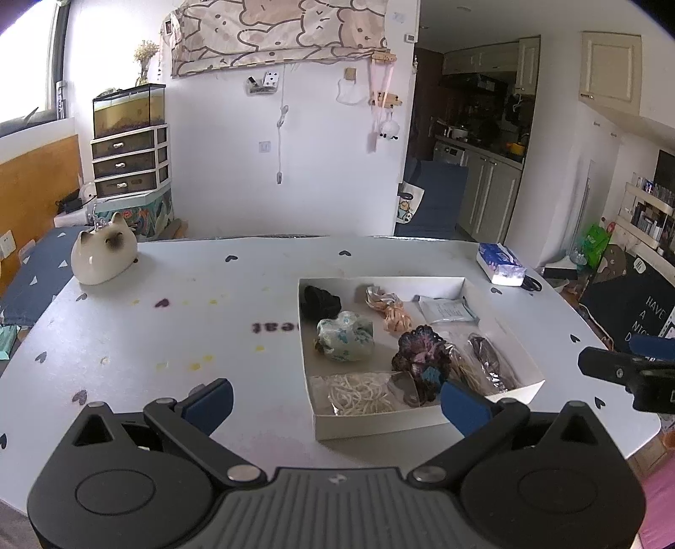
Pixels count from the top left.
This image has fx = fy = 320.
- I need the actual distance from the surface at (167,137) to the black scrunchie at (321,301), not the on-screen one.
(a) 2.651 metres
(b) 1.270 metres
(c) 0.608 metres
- b
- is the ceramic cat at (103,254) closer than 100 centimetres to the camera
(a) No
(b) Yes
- b
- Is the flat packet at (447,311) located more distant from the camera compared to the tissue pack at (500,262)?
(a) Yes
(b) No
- b
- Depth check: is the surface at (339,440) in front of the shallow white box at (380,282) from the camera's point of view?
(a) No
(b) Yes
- b
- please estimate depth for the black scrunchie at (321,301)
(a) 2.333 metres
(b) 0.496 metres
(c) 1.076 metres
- b
